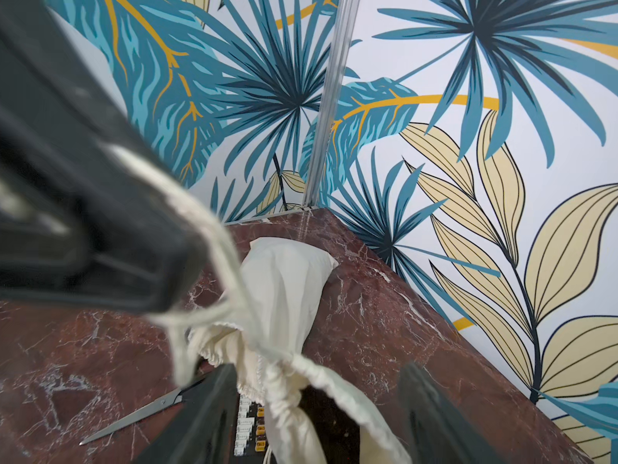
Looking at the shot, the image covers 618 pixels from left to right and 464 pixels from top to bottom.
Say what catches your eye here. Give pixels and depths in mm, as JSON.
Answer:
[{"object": "connector board", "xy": [249, 426], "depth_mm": 321}]

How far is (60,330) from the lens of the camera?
15.20 inches

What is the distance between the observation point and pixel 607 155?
1.072 feet

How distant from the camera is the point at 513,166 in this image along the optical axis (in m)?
0.409

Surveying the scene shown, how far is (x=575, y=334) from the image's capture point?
0.383m

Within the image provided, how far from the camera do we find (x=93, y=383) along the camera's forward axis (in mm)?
343

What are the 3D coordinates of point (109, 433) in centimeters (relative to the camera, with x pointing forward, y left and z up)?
(30.7, 22.8, -21.4)

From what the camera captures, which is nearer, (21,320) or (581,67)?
(581,67)

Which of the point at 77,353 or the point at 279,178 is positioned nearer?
the point at 77,353

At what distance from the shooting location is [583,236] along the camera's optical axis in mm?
357

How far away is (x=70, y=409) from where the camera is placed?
1.045 ft

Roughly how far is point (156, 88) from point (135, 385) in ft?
1.494

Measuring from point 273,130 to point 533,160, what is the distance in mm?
533

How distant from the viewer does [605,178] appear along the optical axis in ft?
1.089

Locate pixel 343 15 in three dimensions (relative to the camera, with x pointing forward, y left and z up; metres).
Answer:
(0.588, -0.080, 0.463)

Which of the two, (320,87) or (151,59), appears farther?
(320,87)

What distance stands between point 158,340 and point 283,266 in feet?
0.696

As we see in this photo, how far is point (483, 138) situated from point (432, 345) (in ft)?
1.172
